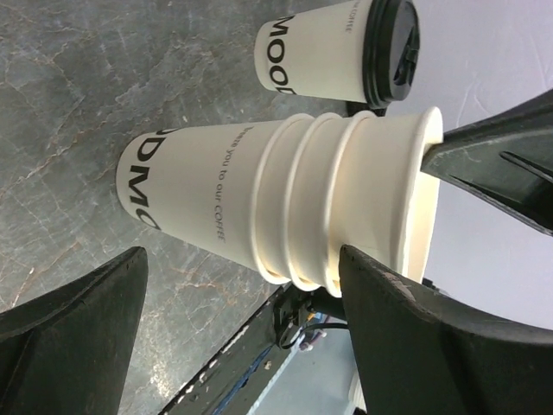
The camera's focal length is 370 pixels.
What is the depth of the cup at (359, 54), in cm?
31.1
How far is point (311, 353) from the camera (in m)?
0.583
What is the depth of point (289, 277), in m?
0.171
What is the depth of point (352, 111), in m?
0.538
